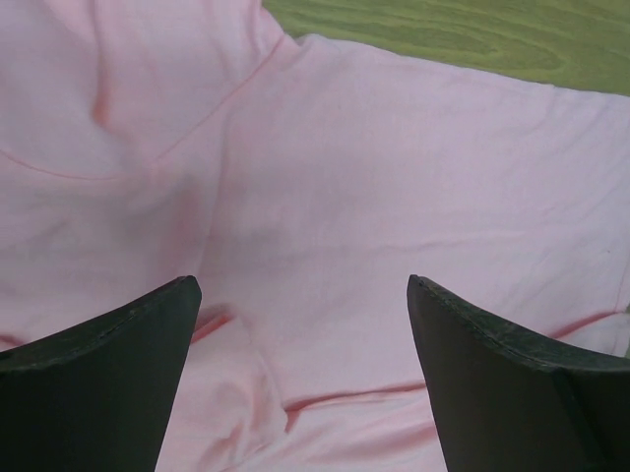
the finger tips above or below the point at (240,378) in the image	above
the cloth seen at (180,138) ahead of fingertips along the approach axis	6.2 cm
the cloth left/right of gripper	left
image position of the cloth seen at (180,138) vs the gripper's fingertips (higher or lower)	higher
